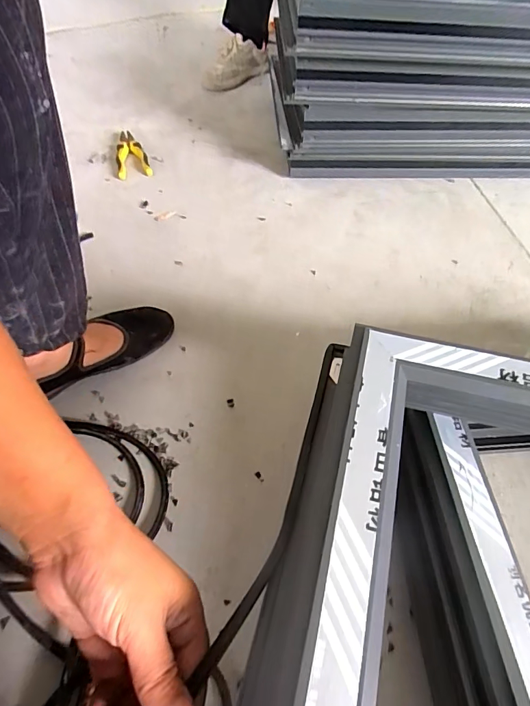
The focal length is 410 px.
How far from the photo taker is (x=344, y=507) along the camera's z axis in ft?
0.805

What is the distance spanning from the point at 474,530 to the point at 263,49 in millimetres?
1383

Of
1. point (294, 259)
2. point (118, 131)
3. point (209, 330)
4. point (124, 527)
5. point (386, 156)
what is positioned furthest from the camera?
point (118, 131)

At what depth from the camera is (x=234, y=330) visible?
673 mm

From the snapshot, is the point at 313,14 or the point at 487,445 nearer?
the point at 487,445

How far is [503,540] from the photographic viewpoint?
29.9cm

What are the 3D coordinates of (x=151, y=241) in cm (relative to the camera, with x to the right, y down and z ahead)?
(-20.7, -21.2, 80.9)

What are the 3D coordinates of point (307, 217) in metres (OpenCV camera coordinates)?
(0.095, -0.279, 0.843)

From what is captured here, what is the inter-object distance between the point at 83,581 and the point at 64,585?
1.4 centimetres

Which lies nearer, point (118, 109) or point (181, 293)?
point (181, 293)

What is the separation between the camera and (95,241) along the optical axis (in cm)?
79.7

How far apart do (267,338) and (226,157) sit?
0.547 meters

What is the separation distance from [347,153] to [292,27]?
0.234 meters

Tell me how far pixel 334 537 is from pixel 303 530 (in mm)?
41

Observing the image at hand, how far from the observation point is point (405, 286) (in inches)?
27.67

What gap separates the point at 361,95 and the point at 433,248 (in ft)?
1.067

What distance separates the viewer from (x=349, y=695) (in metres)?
0.192

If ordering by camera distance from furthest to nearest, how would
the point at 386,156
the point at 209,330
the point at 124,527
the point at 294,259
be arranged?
the point at 386,156 → the point at 294,259 → the point at 209,330 → the point at 124,527

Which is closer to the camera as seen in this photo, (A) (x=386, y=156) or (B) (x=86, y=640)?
(B) (x=86, y=640)

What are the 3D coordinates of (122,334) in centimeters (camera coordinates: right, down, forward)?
(-19.1, -2.5, 59.3)

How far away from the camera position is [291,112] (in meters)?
0.810

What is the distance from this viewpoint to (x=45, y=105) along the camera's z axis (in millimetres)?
337

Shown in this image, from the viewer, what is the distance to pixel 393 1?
66.1cm
